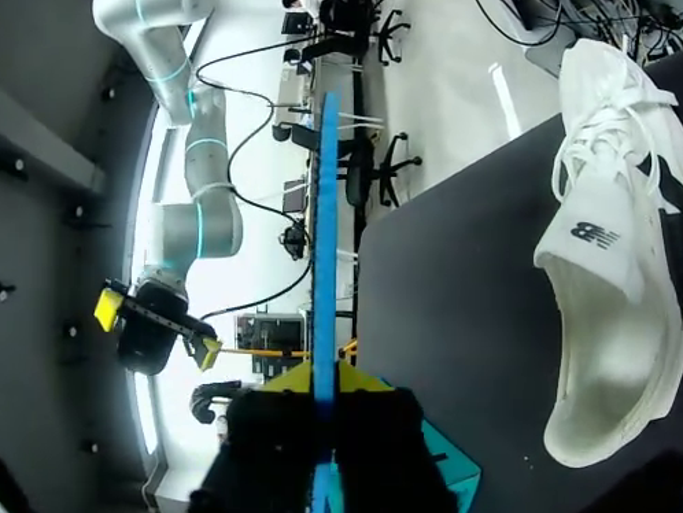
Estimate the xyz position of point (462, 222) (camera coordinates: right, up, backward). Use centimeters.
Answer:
(17.6, 4.8, -39.1)

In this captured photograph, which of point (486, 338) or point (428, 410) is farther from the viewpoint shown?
point (428, 410)

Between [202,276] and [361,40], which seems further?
[202,276]

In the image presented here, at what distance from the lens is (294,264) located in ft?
10.134

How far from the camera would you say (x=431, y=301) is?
469 mm

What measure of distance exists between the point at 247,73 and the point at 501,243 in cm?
386.2

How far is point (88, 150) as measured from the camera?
2.193 metres

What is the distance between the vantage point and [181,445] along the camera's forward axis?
103.91 inches

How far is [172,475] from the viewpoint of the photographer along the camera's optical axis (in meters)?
2.459

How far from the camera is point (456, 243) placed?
40.7 cm

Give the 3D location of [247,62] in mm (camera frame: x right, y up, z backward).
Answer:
(-1185, 2576, -3044)

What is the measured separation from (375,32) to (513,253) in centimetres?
307.7

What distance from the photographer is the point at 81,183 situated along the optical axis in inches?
74.80

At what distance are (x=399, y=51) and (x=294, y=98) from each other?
1.439 m

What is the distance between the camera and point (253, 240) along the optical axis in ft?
9.839

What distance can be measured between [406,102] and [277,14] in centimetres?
282.9

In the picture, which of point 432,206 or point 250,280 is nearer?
point 432,206
